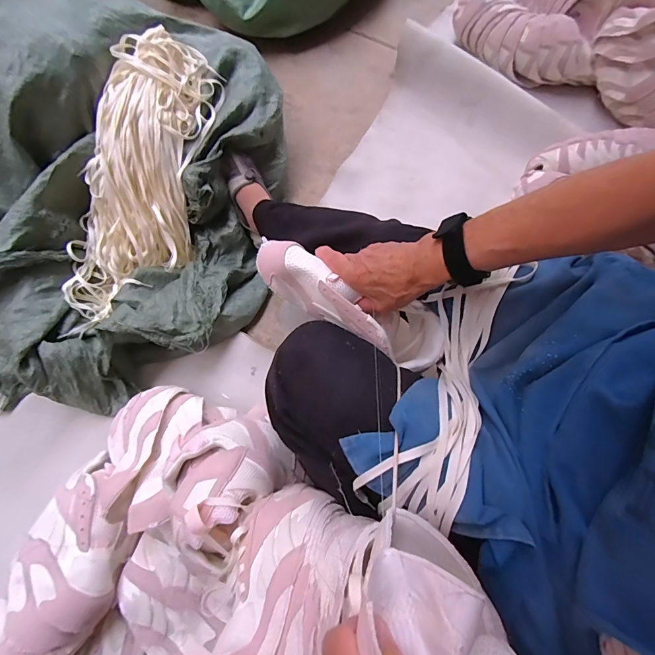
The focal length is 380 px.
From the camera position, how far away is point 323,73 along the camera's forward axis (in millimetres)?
1093

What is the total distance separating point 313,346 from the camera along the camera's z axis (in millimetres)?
406

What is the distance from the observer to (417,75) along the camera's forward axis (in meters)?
0.972

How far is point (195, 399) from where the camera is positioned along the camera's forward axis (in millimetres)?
624

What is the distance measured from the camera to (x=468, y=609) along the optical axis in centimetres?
20.3

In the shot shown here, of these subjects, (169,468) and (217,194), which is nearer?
(169,468)

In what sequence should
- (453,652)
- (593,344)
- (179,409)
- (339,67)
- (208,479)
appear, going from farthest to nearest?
(339,67) > (179,409) > (208,479) > (593,344) > (453,652)

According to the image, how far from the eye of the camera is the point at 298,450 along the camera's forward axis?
42.4 centimetres

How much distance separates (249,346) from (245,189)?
31.5 centimetres

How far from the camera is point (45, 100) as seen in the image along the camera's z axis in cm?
62.2

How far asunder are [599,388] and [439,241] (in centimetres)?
17.7

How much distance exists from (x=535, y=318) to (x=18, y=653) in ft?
2.267

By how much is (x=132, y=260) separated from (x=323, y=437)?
0.556 metres

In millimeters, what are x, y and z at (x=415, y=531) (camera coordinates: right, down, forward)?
(72, 167, 309)

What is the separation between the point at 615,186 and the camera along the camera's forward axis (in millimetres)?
246

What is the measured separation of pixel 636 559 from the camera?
214 millimetres

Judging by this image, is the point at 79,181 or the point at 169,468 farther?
the point at 79,181

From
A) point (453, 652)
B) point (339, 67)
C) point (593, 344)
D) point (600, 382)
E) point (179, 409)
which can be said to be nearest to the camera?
point (453, 652)

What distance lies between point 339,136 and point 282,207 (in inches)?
14.37

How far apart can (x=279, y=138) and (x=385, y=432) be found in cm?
73.0

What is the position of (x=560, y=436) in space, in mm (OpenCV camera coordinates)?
(189, 89, 306)

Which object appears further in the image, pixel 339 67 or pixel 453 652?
pixel 339 67

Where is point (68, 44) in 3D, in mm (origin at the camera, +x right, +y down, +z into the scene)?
(-418, -457, 609)
